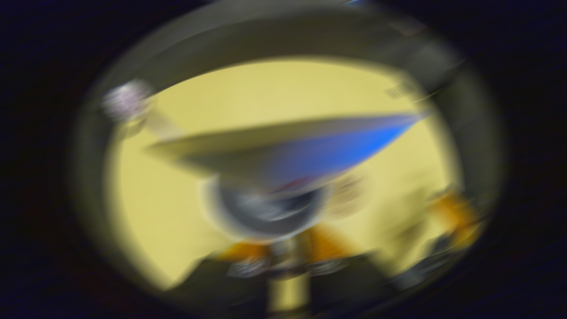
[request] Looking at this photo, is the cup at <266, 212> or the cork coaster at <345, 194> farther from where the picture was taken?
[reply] cork coaster
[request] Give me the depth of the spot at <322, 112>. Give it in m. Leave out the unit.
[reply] 0.261
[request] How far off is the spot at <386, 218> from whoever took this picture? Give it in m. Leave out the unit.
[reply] 0.199
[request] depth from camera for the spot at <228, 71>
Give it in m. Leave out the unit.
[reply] 0.300
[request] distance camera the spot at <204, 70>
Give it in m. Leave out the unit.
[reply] 0.314
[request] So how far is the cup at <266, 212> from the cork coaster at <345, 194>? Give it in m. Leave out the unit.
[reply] 0.142
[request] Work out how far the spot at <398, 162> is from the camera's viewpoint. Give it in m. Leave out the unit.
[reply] 0.233
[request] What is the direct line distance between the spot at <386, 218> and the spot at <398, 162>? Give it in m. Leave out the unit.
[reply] 0.135
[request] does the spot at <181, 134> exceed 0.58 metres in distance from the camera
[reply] No
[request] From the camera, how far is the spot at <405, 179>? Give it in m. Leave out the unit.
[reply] 0.221
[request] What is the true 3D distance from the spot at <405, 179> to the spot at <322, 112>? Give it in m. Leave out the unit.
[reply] 0.247
